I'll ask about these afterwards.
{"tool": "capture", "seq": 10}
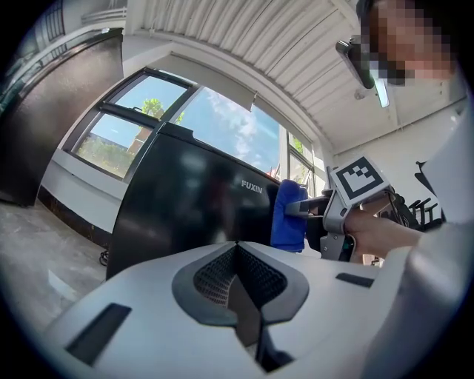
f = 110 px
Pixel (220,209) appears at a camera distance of 7.4 in.
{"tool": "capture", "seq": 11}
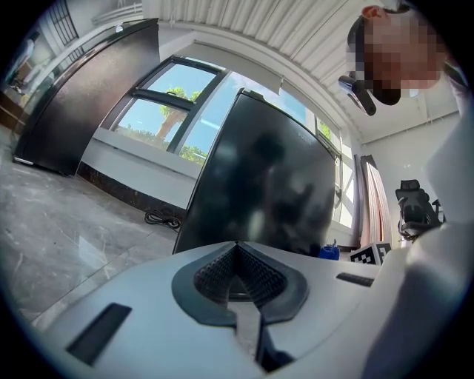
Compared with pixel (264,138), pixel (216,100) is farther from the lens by 34.8 in.
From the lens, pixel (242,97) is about 9.0 in away.
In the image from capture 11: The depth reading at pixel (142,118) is 34.7 in.
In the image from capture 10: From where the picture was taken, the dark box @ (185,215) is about 6.4 in away.
